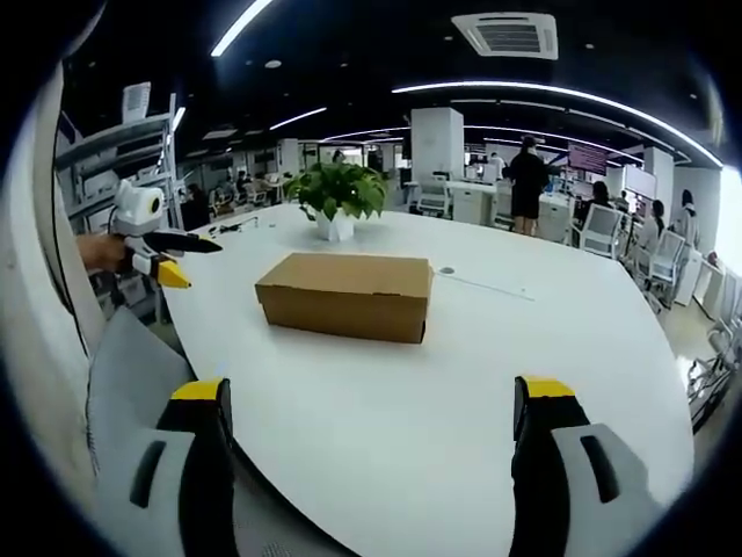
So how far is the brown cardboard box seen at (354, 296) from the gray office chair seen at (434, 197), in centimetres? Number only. 325.4
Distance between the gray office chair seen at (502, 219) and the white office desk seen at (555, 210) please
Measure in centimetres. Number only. 74.9
